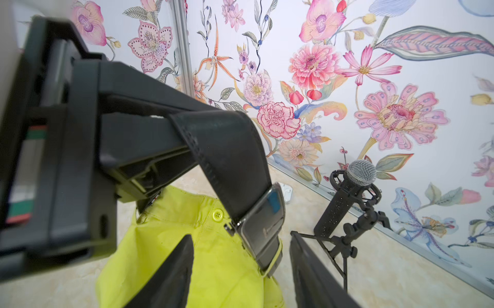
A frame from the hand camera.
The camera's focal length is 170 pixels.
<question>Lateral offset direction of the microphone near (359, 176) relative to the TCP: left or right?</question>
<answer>right</answer>
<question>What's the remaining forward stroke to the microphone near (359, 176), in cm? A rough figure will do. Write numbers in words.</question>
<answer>twenty-two centimetres</answer>
